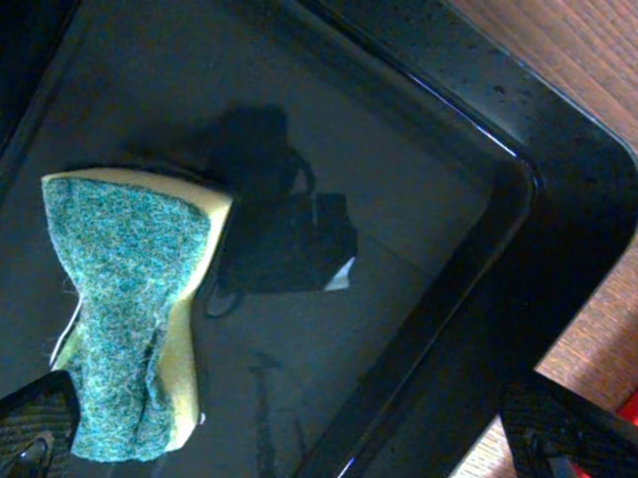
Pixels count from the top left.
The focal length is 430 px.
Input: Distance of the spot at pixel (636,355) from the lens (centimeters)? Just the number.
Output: 20.1
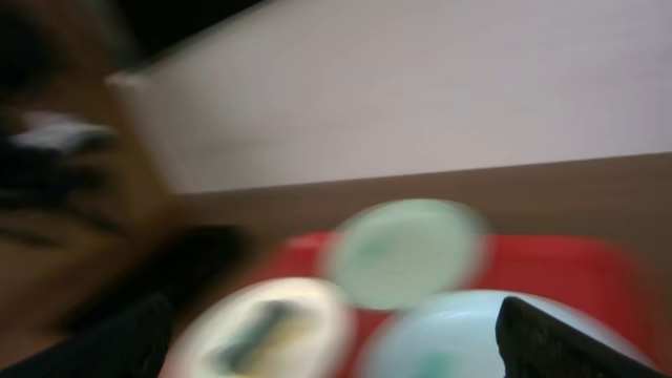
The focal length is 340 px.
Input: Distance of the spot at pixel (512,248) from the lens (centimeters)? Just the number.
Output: 37.5
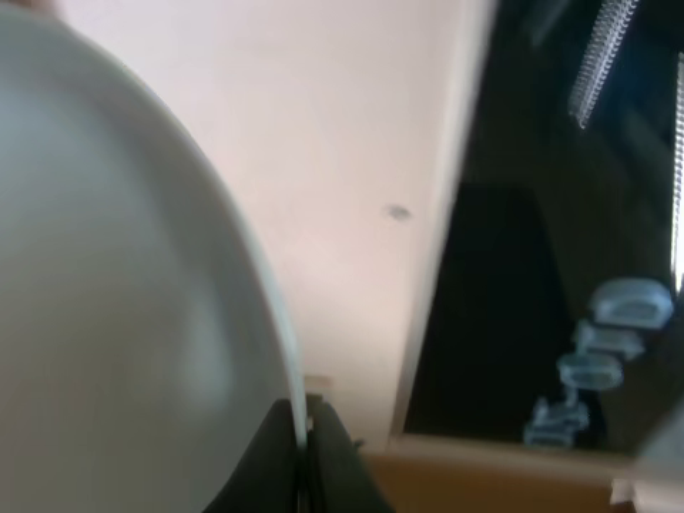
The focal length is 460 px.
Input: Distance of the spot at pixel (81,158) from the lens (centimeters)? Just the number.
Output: 11.5
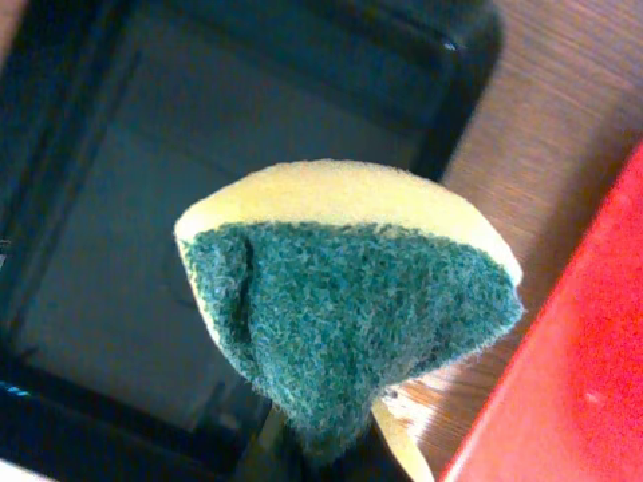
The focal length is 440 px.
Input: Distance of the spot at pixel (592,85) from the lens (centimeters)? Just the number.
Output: 22.6
